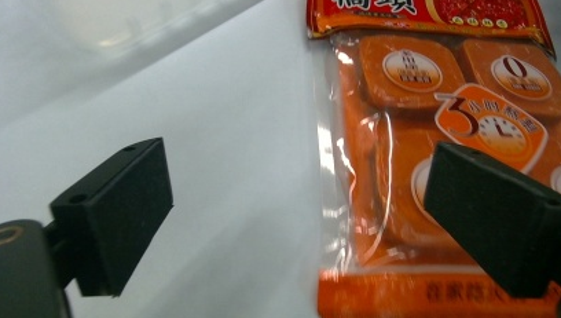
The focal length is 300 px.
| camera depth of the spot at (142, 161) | 0.083 m |
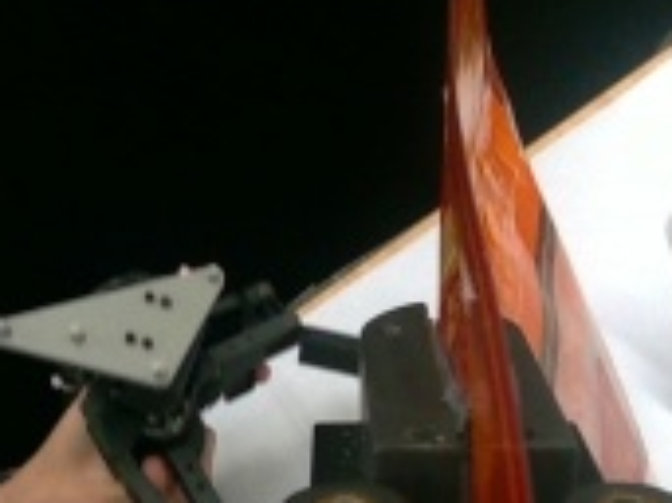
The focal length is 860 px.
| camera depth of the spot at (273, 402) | 0.531 m |
